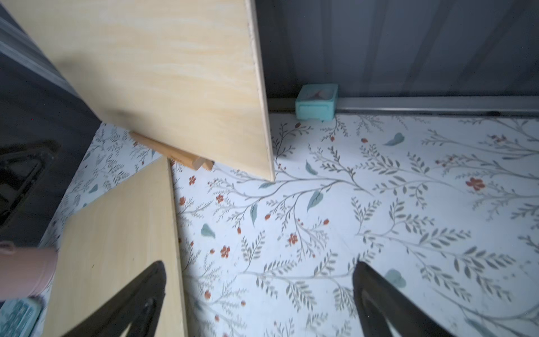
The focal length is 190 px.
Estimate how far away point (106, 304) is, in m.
0.069
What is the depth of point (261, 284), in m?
0.261
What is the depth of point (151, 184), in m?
0.391
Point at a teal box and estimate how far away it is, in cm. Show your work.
Pixel: (317, 97)
Edges: (295, 102), (336, 102)
Size in pixels = 336 − 295 = 41 px
Real size ≈ 6.0 cm
Depth = focal length × real size / size in pixels = 190 × 6.0 / 41 = 27.8 cm
